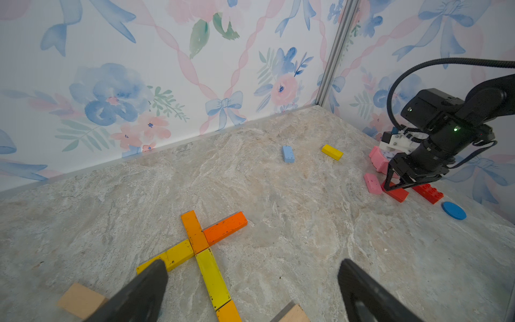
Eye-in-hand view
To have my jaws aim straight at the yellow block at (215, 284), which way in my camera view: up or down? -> down
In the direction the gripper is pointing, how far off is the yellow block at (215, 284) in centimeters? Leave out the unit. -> 12.0
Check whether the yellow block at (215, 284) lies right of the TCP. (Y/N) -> N
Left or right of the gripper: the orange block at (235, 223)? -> left
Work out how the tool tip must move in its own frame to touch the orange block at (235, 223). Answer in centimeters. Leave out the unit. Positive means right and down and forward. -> (-3.9, 18.6, 22.1)
